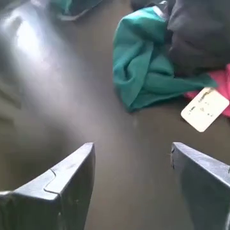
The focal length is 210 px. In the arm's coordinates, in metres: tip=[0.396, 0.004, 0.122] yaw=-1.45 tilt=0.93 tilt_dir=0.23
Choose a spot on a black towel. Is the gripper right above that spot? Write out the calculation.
Black towel: pixel (214, 32)
Spot straight below the gripper: (144, 196)
Gap right in the picture ~ 0.090 m
Gap up in the picture ~ 0.155 m
Picture right, in the arm's axes = (cos(yaw), sin(yaw)) = (cos(-1.45), sin(-1.45)) = (0.121, -0.993)
Picture up, in the arm's axes = (-sin(yaw), cos(yaw)) = (0.993, 0.121)
Move = gap right * picture right + gap up * picture up = 0.090 * (0.121, -0.993) + 0.155 * (0.993, 0.121) = (0.165, -0.071) m
New position = tip + move = (0.396, 0.004) + (0.165, -0.071) = (0.561, -0.067) m
Distance to move = sqrt(0.165**2 + (-0.071)**2) = 0.180 m
Lined up (within 0.02 m)? 0.180 >= 0.02, so no
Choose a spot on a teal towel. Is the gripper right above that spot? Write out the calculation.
Teal towel: pixel (141, 61)
Spot straight below the gripper: (144, 196)
Gap right in the picture ~ 0.008 m
Gap up in the picture ~ 0.157 m
Picture right, in the arm's axes = (cos(yaw), sin(yaw)) = (cos(-1.45), sin(-1.45)) = (0.121, -0.993)
Picture up, in the arm's axes = (-sin(yaw), cos(yaw)) = (0.993, 0.121)
Move = gap right * picture right + gap up * picture up = 0.008 * (0.121, -0.993) + 0.157 * (0.993, 0.121) = (0.157, 0.011) m
New position = tip + move = (0.396, 0.004) + (0.157, 0.011) = (0.553, 0.015) m
Distance to move = sqrt(0.157**2 + 0.011**2) = 0.157 m
Lined up (within 0.02 m)? 0.157 >= 0.02, so no
